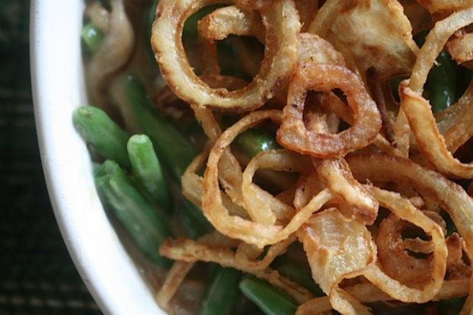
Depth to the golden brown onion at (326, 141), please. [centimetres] roughly 29.4 cm
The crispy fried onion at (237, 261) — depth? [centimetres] roughly 31.3 cm
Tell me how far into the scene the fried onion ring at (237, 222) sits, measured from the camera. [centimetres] roughly 29.4 cm
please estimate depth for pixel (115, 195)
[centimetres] roughly 31.7 cm
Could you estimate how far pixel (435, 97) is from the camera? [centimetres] roughly 31.5 cm
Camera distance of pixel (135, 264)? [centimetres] roughly 33.0 cm
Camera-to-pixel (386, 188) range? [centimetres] roughly 30.9 cm
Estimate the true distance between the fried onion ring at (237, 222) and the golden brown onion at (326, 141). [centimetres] roughly 3.2 cm
